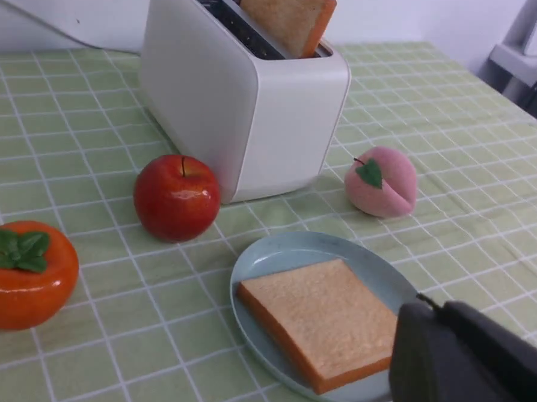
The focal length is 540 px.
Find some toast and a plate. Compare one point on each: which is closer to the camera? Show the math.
Toast: pixel (319, 311), depth ≈ 45.2 cm
Plate: pixel (284, 251), depth ≈ 53.7 cm
Comparison: 45.2 < 53.7
Closer: toast
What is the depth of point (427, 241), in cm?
63.0
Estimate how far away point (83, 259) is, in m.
0.472
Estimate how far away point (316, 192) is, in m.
0.644
